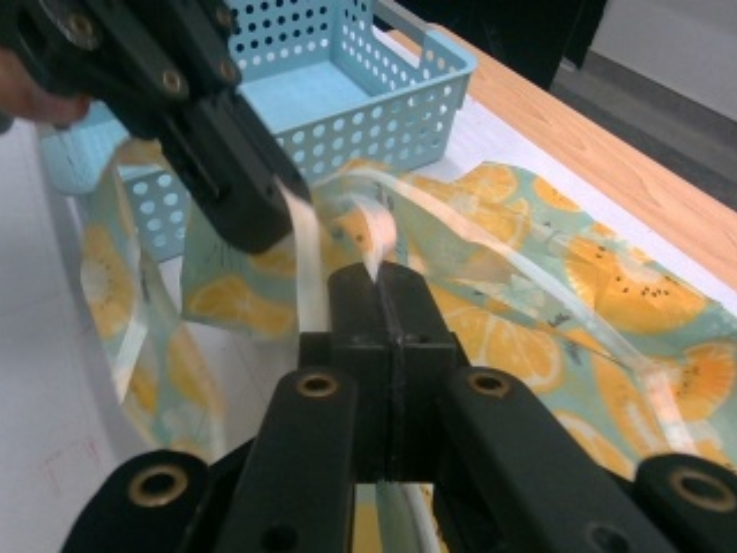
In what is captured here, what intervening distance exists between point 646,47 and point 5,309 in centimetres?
188.6

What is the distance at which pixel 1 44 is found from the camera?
0.376 ft

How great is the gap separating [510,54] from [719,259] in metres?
1.287

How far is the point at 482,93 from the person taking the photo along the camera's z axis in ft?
1.748

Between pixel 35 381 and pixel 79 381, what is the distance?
26 mm

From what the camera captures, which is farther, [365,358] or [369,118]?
[369,118]

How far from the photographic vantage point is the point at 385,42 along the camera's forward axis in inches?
17.74

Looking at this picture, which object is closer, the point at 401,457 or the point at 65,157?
the point at 401,457

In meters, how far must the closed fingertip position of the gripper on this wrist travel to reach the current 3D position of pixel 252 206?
0.040

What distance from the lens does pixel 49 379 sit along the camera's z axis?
0.279 meters

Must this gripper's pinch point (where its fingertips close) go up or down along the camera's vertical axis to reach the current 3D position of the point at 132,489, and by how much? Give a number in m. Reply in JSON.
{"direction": "down", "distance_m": 0.017}

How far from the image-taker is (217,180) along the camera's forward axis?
0.127 meters

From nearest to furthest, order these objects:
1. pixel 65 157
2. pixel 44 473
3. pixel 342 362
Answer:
pixel 342 362 → pixel 44 473 → pixel 65 157

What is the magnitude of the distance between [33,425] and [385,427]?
26.7cm

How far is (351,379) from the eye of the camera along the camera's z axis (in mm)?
72

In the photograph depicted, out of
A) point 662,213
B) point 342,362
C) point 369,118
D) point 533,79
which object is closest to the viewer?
point 342,362

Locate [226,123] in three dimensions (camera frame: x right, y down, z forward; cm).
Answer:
(-3.6, -3.9, 12.6)

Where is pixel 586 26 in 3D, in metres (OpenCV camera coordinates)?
(0.739, -0.854, 1.766)

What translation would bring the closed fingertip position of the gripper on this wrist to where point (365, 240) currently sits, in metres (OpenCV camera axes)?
(0.000, -0.015, 0.010)

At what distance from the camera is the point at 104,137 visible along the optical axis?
0.428 m

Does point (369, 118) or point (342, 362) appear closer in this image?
point (342, 362)

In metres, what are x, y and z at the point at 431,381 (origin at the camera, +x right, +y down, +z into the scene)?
(0.010, 0.016, 0.080)

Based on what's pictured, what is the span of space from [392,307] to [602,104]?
1882 millimetres

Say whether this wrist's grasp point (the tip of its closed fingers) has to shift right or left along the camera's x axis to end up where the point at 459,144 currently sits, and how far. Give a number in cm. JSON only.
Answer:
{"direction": "right", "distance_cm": 7.9}

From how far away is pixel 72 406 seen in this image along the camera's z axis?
0.884 feet

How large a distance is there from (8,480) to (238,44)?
0.401 metres

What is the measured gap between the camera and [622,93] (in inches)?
69.05
